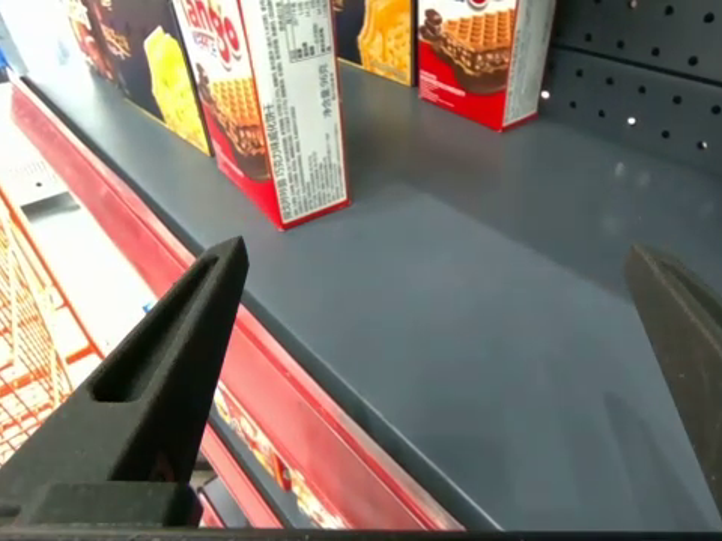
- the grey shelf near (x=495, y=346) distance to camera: 23.6 cm
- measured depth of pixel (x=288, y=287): 27.3 cm
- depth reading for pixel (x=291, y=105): 26.8 cm
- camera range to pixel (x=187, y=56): 32.4 cm
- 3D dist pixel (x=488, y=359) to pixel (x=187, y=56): 26.5 cm
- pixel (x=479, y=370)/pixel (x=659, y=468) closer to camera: Pixel (x=659, y=468)
